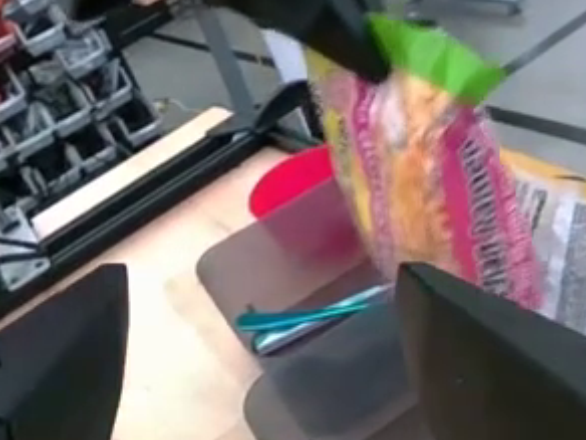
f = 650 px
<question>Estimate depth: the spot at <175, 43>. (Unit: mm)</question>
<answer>Depth: 4159 millimetres.</answer>
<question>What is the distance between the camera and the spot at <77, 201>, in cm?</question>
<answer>Depth: 79.7 centimetres.</answer>
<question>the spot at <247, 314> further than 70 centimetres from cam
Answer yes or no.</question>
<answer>no</answer>
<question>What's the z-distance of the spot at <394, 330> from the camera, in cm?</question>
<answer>The depth is 39.5 centimetres.</answer>
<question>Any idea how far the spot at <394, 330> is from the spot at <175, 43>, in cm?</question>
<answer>It comes to 404.6 centimetres.</answer>
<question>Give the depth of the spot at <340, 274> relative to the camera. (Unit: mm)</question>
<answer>Roughly 532 millimetres from the viewpoint.</answer>
